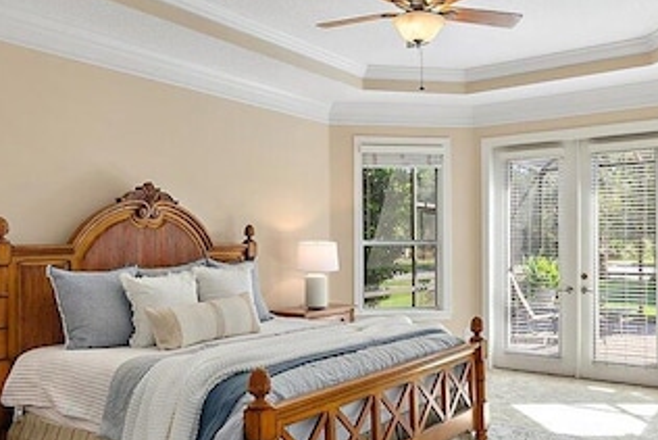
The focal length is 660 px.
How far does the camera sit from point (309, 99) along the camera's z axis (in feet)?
20.0

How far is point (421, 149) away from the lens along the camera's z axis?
6.50 m

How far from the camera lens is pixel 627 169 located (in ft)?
18.6

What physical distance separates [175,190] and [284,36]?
4.52 ft

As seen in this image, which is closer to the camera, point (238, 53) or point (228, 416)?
point (228, 416)

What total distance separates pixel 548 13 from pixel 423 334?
232 centimetres

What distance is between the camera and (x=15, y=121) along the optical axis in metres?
4.10

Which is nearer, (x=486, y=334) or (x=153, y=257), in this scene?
(x=153, y=257)

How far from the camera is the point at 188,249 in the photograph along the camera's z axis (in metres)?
4.94

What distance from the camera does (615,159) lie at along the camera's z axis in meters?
5.74

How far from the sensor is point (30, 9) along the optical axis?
4.01 meters

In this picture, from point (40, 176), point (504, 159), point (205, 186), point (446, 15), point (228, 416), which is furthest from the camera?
point (504, 159)

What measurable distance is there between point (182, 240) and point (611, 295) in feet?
12.2

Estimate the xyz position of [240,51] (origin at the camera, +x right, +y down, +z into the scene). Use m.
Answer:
(-0.59, -1.17, 4.73)

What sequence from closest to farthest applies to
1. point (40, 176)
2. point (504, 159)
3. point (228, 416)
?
1. point (228, 416)
2. point (40, 176)
3. point (504, 159)

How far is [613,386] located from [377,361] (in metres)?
3.21

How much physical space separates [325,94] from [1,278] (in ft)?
10.3

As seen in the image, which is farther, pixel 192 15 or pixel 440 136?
pixel 440 136

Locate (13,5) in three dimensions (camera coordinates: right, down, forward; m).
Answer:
(-1.74, -1.19, 3.94)

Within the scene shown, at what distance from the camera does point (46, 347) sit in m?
3.98

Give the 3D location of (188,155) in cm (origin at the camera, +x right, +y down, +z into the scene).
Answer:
(-103, -48, 510)

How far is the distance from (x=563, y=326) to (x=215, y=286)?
11.1 ft

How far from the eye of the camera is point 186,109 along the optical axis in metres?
5.09
